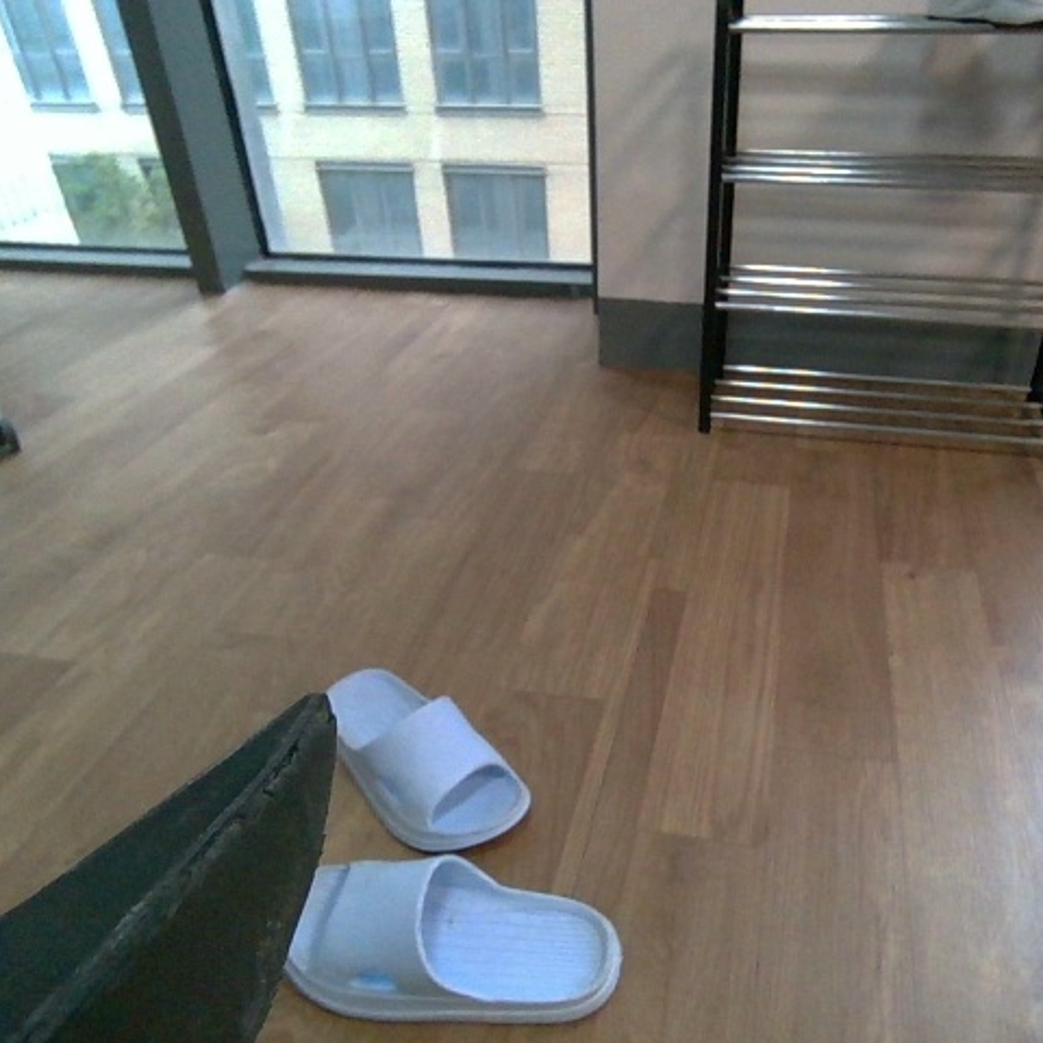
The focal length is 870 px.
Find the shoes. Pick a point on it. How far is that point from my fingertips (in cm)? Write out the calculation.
Where the fingertips would meet: pixel (692, 726), depth ≈ 10.0 cm
Shoes: pixel (431, 757), depth ≈ 67.7 cm
Forward = object depth − fingertip depth = 67.7 − 10.0 = 57.7 cm
Right of the fingertips ≈ -15.9 cm
Down from the fingertips ≈ 15.4 cm
Total distance = √(forward² + right² + down²) = √(57.7² + (-15.9)² + 15.4²) = 61.8 cm
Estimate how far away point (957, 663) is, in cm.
84.1
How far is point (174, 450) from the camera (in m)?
1.247
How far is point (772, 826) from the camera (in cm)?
68.8
